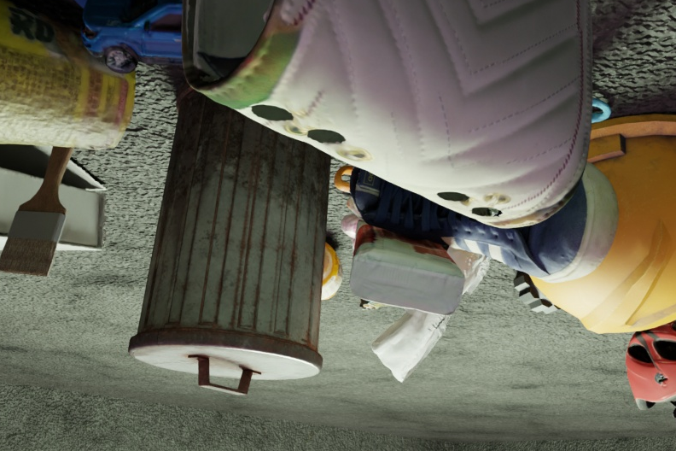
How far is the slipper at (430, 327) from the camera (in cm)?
87.7
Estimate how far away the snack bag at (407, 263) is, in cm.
62.3
